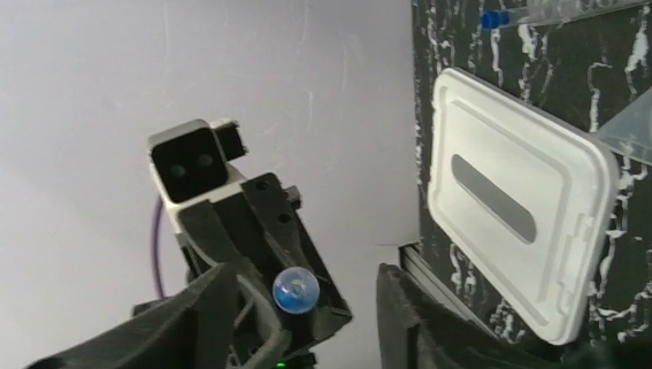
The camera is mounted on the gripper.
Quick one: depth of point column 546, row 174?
Maybe 449 mm.
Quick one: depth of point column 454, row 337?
Maybe 85 mm.
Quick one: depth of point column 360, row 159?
Maybe 801 mm.
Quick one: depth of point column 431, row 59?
Maybe 657 mm.
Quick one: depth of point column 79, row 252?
Maybe 733 mm.
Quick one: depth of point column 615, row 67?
Maybe 374 mm.
